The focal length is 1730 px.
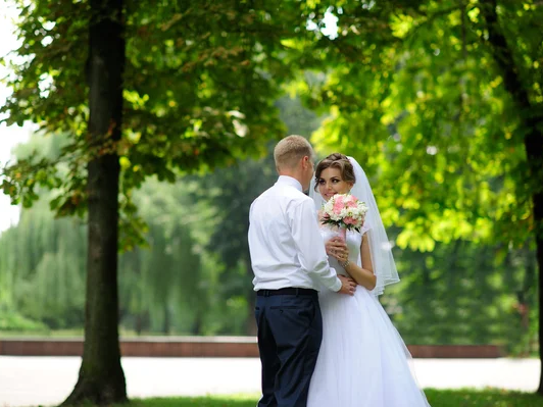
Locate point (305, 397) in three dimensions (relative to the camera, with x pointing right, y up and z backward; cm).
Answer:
(23, -128, -1139)

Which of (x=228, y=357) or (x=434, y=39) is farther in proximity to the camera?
(x=228, y=357)

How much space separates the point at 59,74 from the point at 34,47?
224 centimetres

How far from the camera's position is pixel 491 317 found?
69.1m

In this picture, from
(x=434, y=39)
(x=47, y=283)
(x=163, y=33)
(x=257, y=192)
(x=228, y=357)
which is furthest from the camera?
(x=257, y=192)

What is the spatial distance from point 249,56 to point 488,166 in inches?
419

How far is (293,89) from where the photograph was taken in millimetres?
34439

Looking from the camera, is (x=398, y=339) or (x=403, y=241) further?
(x=403, y=241)

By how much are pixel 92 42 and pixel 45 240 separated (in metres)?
41.1

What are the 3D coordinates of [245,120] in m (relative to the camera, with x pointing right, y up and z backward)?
(-0.39, 1.24, -25.87)

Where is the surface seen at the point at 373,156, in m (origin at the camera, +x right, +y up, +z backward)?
(1.98, 0.91, -33.66)

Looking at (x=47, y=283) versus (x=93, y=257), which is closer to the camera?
(x=93, y=257)

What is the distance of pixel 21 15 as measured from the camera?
22274mm

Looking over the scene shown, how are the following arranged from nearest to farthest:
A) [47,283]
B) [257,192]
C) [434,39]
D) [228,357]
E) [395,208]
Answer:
[434,39] → [395,208] → [228,357] → [47,283] → [257,192]

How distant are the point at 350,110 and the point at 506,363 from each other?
22115mm

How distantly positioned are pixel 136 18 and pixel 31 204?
3.01 metres

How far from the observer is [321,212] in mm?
12079

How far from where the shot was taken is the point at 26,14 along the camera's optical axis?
22399 millimetres

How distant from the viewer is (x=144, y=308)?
71.6 meters

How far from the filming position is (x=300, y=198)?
36.5ft

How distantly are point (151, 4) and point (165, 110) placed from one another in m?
4.03

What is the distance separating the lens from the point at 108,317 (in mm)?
22386

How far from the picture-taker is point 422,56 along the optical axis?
31.2 metres
